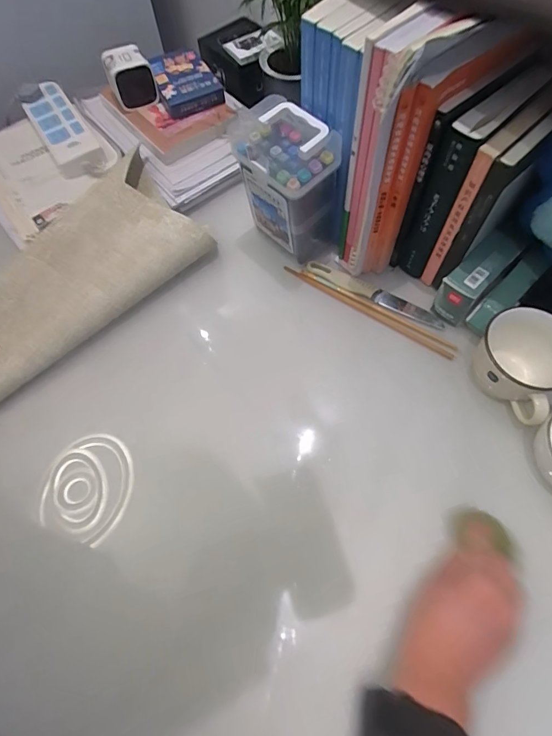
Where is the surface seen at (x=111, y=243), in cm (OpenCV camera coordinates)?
(-22.9, -17.4, 56.6)

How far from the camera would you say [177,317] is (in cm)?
57.3

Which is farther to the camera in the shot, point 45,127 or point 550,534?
point 45,127

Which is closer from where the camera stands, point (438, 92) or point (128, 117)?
point (438, 92)

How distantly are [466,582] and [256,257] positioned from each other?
0.475 m

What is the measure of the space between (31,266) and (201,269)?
23.0 centimetres

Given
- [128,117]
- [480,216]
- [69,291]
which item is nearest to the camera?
[480,216]

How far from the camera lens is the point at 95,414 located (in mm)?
546

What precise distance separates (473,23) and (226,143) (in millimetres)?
427

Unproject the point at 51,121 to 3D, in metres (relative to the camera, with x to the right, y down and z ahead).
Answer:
(-0.385, -0.424, 0.696)

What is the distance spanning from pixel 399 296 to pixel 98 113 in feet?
1.992

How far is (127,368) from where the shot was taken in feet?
1.836

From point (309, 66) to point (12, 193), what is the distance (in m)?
0.514

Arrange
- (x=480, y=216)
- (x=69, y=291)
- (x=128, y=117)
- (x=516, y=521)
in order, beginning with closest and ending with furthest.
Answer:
(x=480, y=216) → (x=516, y=521) → (x=69, y=291) → (x=128, y=117)

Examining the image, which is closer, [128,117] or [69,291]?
[69,291]

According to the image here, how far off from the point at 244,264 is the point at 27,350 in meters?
0.310

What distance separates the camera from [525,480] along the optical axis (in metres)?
0.473

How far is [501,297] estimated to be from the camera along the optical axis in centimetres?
51.4

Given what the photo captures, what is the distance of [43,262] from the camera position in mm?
567

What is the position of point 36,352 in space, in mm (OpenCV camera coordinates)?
(-304, -21, 522)

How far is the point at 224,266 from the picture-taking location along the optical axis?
0.605 m

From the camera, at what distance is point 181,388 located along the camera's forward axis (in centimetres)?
57.3

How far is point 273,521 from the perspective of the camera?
501 mm
